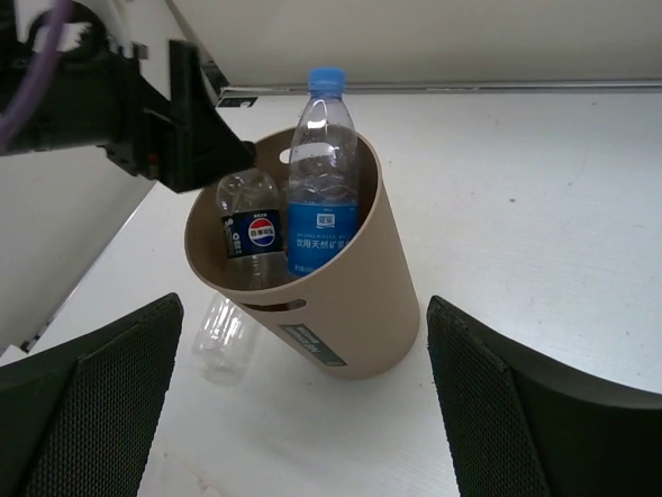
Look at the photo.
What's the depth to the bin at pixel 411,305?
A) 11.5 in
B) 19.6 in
B)
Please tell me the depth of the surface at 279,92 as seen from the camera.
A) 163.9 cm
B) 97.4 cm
B)
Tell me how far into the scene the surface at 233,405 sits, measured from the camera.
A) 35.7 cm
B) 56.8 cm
B)
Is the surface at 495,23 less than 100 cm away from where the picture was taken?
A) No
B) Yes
B)
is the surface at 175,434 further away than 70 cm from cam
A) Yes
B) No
B)
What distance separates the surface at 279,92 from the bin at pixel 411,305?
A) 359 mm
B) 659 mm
B)
